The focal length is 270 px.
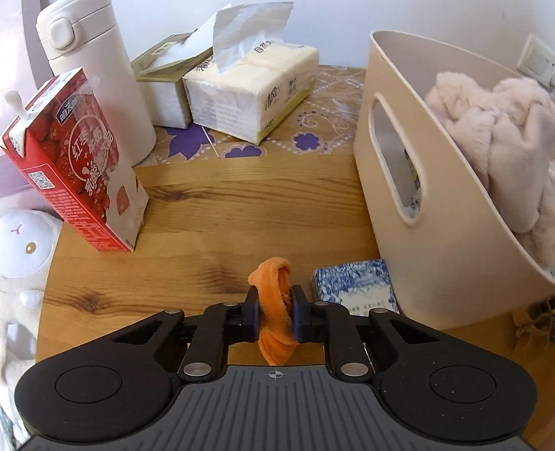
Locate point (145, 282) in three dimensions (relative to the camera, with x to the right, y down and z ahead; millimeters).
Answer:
(-96, 41, 172)

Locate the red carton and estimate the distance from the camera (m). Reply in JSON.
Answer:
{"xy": [73, 162], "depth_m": 0.110}

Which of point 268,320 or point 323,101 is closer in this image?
point 268,320

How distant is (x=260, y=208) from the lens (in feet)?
0.67

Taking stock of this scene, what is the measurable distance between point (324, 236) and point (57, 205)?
187mm

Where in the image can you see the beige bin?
[413,179]

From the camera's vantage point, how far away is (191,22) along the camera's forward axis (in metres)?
0.27

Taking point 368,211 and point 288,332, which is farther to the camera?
point 368,211

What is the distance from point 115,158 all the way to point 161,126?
0.366 feet

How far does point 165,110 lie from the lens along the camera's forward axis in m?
0.22

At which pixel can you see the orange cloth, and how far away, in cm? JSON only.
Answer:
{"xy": [275, 308], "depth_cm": 11.7}

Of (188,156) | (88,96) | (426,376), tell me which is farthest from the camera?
(188,156)

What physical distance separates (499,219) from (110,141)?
0.669ft

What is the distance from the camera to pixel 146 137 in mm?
221

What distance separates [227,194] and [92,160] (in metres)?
0.11

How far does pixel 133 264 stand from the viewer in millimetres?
179

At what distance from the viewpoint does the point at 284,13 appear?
202 millimetres

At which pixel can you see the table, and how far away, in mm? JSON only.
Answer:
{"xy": [213, 215], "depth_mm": 201}

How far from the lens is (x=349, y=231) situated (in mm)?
194

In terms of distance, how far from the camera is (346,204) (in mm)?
206

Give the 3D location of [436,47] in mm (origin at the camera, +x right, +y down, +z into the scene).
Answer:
(140, -159, 163)
